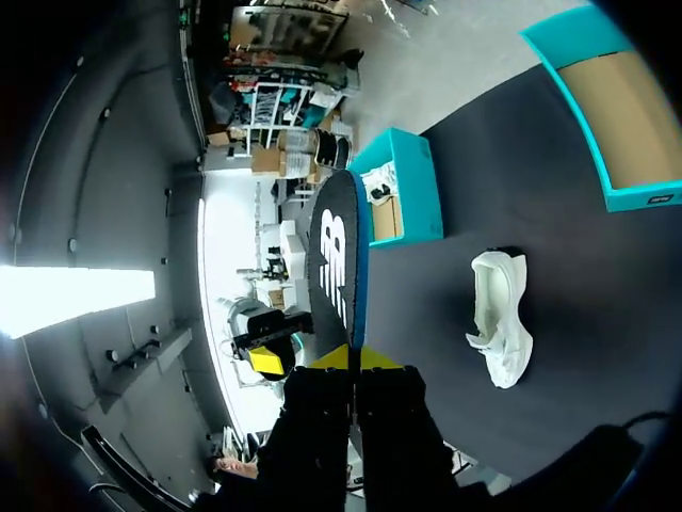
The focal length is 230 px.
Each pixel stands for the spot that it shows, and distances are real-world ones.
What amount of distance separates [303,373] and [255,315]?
267 mm

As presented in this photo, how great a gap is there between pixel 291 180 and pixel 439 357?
11.027ft

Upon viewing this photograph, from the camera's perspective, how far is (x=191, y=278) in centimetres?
375.7

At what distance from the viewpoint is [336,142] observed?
5.061 ft

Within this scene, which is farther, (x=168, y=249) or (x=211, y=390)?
(x=211, y=390)

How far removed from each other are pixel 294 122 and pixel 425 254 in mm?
3810

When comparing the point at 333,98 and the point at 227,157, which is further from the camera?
the point at 227,157

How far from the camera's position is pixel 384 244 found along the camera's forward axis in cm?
65.7

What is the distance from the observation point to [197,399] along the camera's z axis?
3566 mm

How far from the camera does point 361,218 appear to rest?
0.101 m

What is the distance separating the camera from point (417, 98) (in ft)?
5.017

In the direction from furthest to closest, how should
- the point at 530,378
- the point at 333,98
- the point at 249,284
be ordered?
the point at 333,98, the point at 249,284, the point at 530,378

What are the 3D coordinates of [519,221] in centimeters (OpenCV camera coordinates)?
(32.7, -8.3, 35.5)

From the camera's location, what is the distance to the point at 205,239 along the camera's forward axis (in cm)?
390.9

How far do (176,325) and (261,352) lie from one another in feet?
16.902

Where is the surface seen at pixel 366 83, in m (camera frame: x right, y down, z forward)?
(0.131, -2.328, 2.231)

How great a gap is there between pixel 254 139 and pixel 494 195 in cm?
479.2

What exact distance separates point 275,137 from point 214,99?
1885mm

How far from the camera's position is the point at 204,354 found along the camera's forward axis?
379.0 centimetres

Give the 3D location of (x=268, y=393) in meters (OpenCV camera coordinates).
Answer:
(-2.035, 3.015, 4.262)

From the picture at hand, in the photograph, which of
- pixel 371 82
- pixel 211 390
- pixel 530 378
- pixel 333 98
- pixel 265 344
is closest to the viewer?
pixel 265 344

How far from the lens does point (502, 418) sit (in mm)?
358

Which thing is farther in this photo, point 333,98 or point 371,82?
point 333,98
